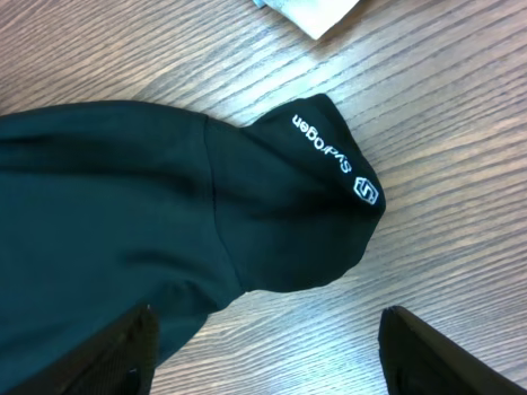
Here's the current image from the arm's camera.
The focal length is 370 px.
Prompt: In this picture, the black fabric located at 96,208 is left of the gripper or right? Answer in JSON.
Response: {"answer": "left"}

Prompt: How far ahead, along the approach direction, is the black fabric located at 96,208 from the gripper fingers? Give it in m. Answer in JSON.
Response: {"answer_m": 0.161}

